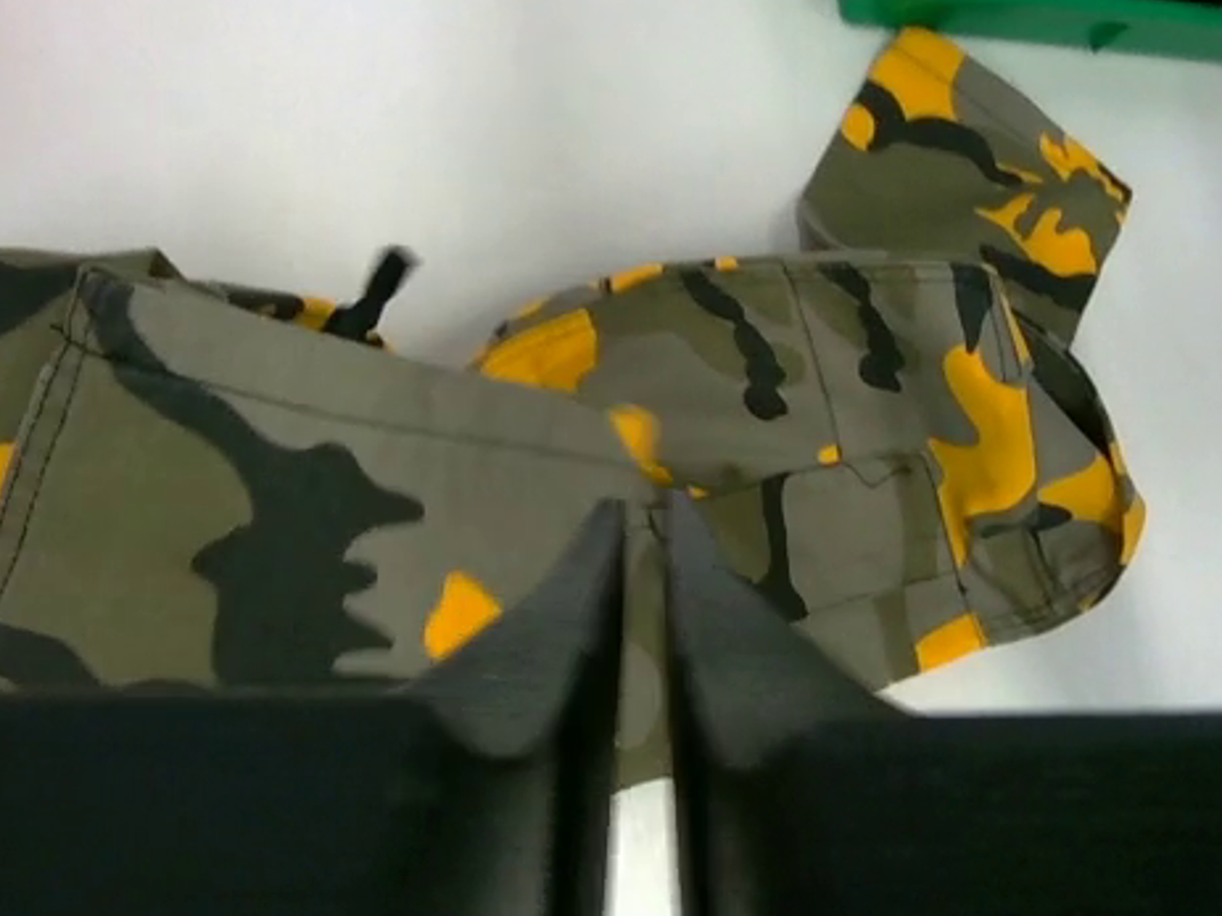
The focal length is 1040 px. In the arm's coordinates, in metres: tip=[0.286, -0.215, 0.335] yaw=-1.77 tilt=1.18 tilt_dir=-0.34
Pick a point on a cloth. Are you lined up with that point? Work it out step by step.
Cloth: pixel (77, 468)
Going straight down, the gripper lands at: (388, 628)
Offset right in the image ≈ -0.107 m
Offset up in the image ≈ 0.038 m
Image right, in the arm's axes = (cos(yaw), sin(yaw)) = (cos(-1.77), sin(-1.77)) = (-0.198, -0.980)
Image up, in the arm's axes = (-sin(yaw), cos(yaw)) = (0.980, -0.198)
Move = offset right · image right + offset up · image up = -0.107 · (-0.198, -0.980) + 0.038 · (0.980, -0.198) = (0.058, 0.097) m
New position = tip + move = (0.286, -0.215) + (0.058, 0.097) = (0.344, -0.118) m
Distance to move = √(0.058² + 0.097²) = 0.113 m
Lined up (within 0.02 m)? 0.113 ≥ 0.02, so no
